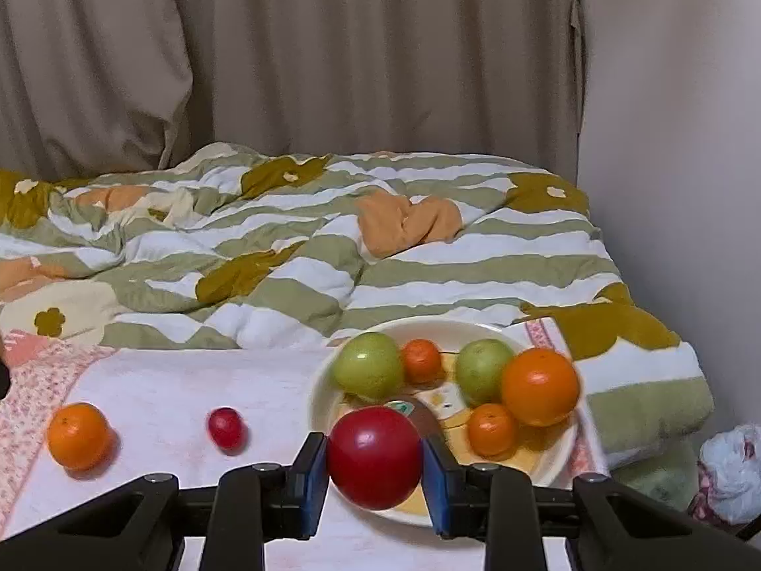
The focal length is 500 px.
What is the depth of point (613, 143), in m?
1.06
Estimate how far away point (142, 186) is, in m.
1.16
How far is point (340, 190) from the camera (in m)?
1.13
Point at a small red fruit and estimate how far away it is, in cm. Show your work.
Location: (226, 427)
Edges: (219, 407), (234, 451)
Apparent size = sqrt((234 - 219)**2 + (451 - 407)**2) = 46 px
Actual size ~ 3.6 cm
Depth = focal length * actual size / apparent size = 500 * 3.6 / 46 = 39.1 cm
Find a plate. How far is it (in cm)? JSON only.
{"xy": [546, 450], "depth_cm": 34.0}
